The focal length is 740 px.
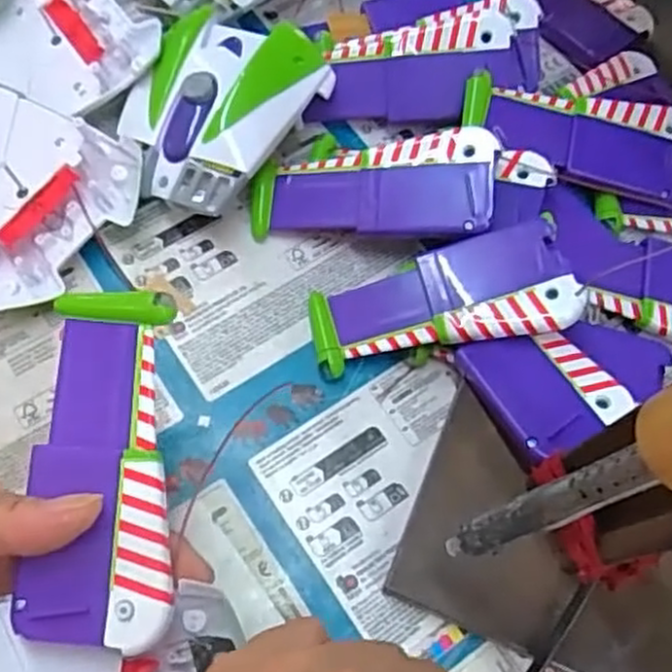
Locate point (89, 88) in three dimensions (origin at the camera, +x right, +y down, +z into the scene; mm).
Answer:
(-127, -128, 381)

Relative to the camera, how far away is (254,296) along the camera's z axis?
0.365m

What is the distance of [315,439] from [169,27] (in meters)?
0.236

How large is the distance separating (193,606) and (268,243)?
18.5cm

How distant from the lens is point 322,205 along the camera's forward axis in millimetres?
366

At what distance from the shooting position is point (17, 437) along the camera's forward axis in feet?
1.089

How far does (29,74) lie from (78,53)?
29 mm

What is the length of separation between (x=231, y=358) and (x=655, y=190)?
9.11 inches

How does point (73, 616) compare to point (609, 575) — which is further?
point (609, 575)

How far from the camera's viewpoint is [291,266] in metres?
0.372

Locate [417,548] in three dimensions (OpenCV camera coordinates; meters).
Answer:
(0.034, 0.088, 0.307)

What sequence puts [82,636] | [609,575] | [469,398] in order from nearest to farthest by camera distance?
1. [82,636]
2. [609,575]
3. [469,398]

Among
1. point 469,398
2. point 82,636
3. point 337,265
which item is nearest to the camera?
point 82,636

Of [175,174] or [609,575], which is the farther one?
[175,174]

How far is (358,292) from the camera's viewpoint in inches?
14.14

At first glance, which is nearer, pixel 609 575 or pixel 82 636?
pixel 82 636

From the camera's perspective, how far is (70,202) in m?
0.354

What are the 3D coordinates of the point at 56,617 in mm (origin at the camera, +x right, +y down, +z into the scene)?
(-92, 93, 242)

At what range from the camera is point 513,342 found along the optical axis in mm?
337

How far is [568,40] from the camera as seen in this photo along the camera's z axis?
434mm

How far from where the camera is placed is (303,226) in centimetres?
37.1

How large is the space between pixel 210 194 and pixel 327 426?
0.126 meters

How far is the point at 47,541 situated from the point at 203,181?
0.189 meters
